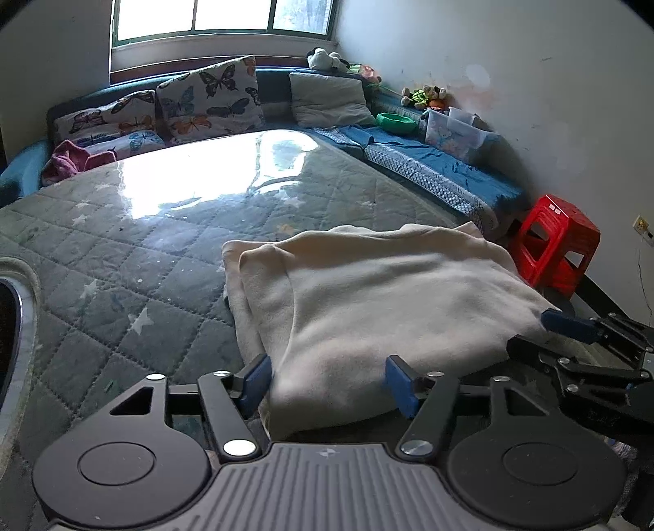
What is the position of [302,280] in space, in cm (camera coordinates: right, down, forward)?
(-1.8, -0.4, 20.7)

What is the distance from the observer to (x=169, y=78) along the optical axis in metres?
1.27

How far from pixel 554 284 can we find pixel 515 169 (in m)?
0.86

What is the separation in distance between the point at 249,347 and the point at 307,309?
43 millimetres

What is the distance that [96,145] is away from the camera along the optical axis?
1.03 metres

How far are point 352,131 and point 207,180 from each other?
162.8 cm

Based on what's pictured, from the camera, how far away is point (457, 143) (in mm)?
1607

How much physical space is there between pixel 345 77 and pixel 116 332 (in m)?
2.34

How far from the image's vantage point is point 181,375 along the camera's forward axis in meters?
0.16

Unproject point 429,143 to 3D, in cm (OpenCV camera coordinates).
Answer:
(67.2, -94.8, 176.3)

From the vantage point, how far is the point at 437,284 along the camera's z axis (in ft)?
0.74

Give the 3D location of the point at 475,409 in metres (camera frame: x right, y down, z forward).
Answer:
(0.050, 0.042, 0.088)

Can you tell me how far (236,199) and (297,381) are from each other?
0.25m

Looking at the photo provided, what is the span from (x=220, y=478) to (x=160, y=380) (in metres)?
0.05

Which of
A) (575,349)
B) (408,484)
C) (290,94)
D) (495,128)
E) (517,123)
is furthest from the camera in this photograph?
(290,94)

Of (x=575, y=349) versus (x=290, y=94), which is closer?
(x=575, y=349)

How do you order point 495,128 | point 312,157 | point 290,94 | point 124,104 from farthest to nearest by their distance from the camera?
point 290,94
point 495,128
point 124,104
point 312,157

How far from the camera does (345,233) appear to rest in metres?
0.24

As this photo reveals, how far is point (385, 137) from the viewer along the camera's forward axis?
169.9 centimetres

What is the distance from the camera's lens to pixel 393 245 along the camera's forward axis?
0.828ft

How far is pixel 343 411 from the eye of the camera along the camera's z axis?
5.72 inches

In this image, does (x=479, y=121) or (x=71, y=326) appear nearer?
(x=71, y=326)

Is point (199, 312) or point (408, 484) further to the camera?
point (199, 312)
